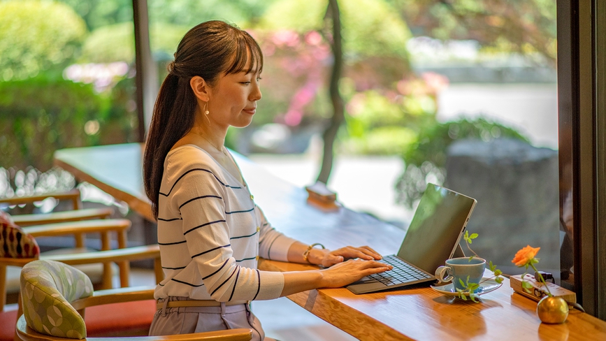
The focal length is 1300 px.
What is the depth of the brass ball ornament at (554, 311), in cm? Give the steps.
Opposite edges: (536, 309), (568, 309)
True size: about 5.9 cm
Size in pixels = 568 - 536 = 32 px
Depth = focal length * true size / size in pixels = 1300 * 5.9 / 32 = 239.7 cm
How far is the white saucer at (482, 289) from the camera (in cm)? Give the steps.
Opposite edges: (440, 293), (500, 283)
True size: about 12.1 cm
Size in pixels = sqrt((500 - 440)^2 + (293 - 283)^2) = 61 px
Depth = focal length * true size / size in pixels = 1300 * 12.1 / 61 = 257.9 cm
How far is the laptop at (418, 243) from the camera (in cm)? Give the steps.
Opposite edges: (447, 188), (364, 293)
True size: about 27.5 cm
Size in pixels = sqrt((447 - 364)^2 + (293 - 188)^2) = 134 px
Depth = focal length * true size / size in pixels = 1300 * 27.5 / 134 = 266.8 cm
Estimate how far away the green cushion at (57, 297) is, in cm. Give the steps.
Opposite edges: (56, 261), (56, 336)
True size: about 14.6 cm
Size in pixels = 336 - 261 = 75 px
Depth = focal length * true size / size in pixels = 1300 * 14.6 / 75 = 253.1 cm
